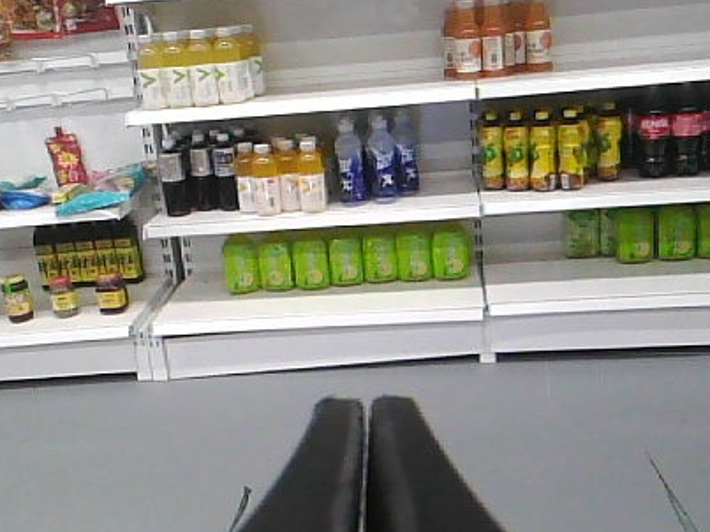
Give me the range from the camera to pixel x=152, y=495. No need to be exact. Reply in plain English.
Answer:
About 1.8 m.
how far away is pixel x=365, y=517 from the camera in this shot
No need to be exact. Reply in plain English.
Answer:
It's 0.1 m away.
As seen in the photo, which lies farther from the camera: pixel x=4, y=233 or pixel x=587, y=80? Reply in plain English.
Answer:
Pixel x=4, y=233 is further away.
Which is closer to the camera if you compare pixel x=448, y=11 and pixel x=27, y=235? Reply in plain English.
Answer:
Pixel x=448, y=11.
